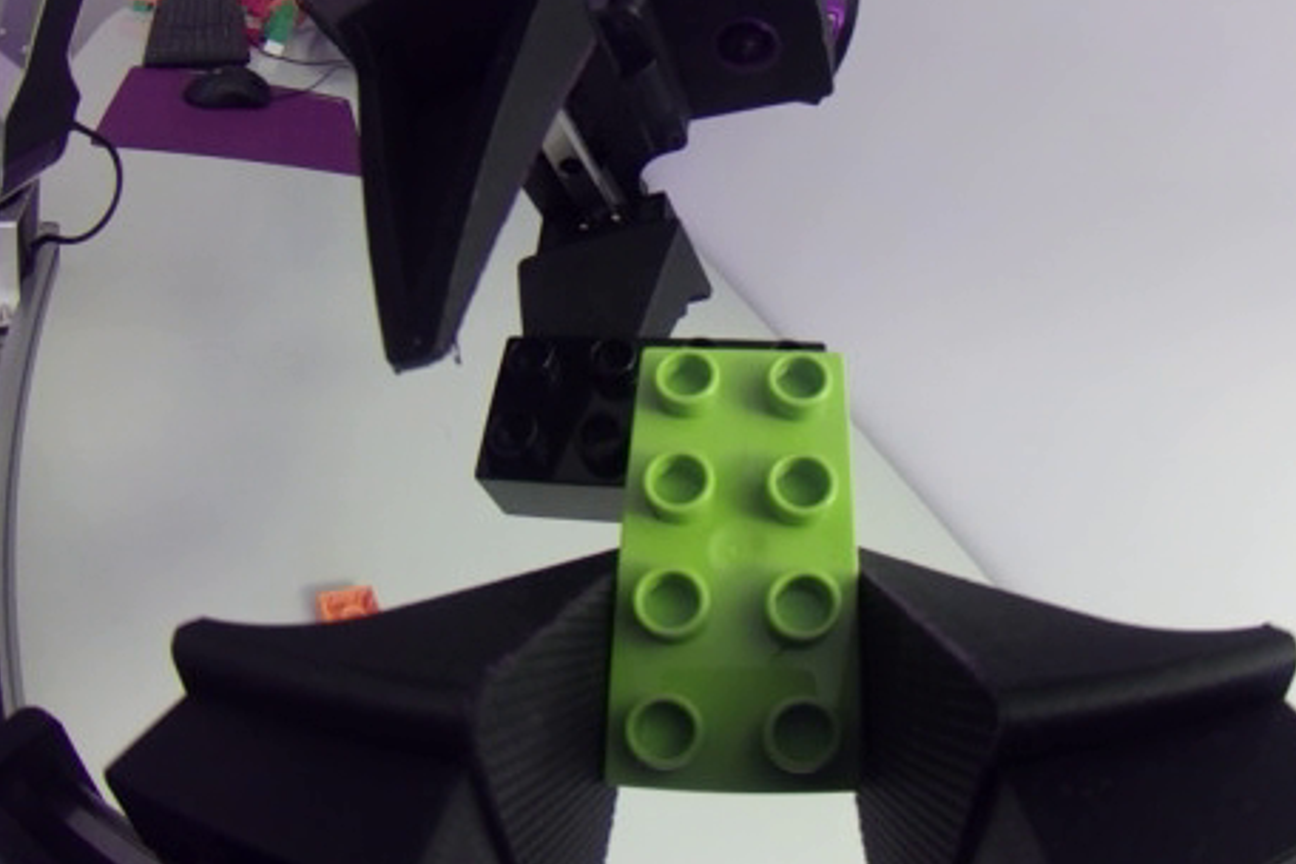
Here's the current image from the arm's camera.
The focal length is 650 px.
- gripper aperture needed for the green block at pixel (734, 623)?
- 3.4 cm
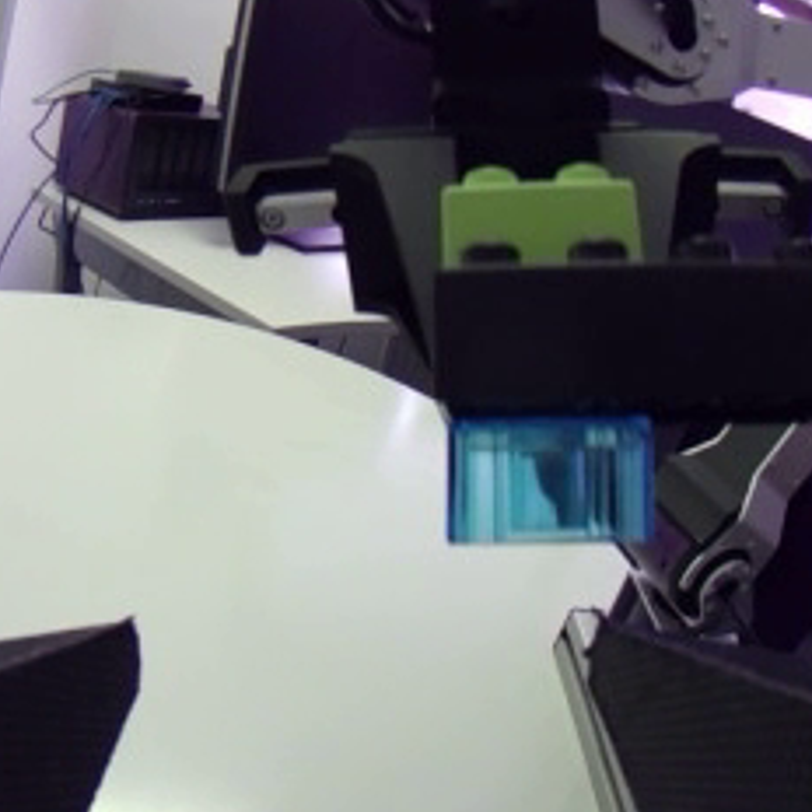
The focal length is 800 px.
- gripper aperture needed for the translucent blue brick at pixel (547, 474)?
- 1.7 cm
